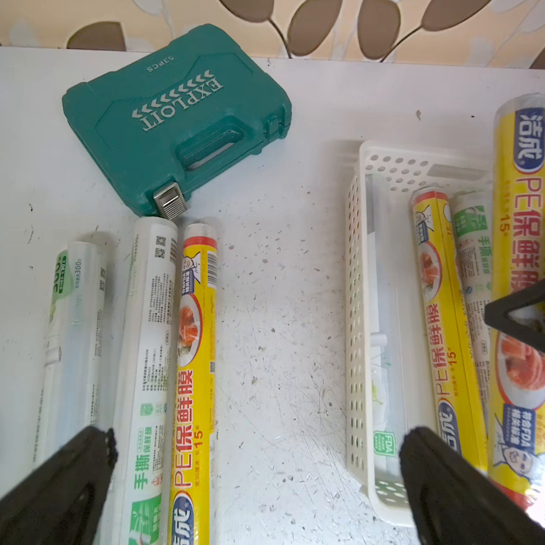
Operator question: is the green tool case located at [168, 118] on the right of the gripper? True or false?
false
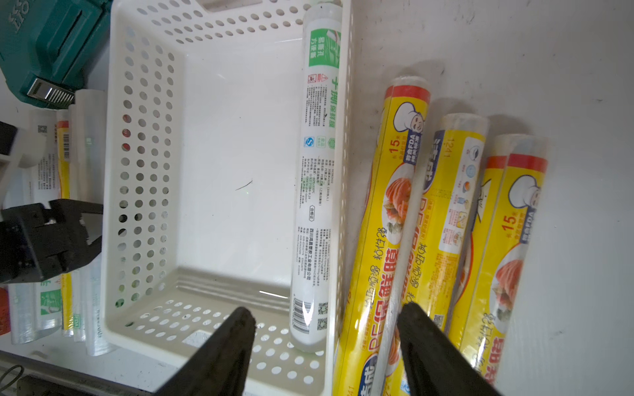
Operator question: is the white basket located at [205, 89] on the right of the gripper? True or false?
false
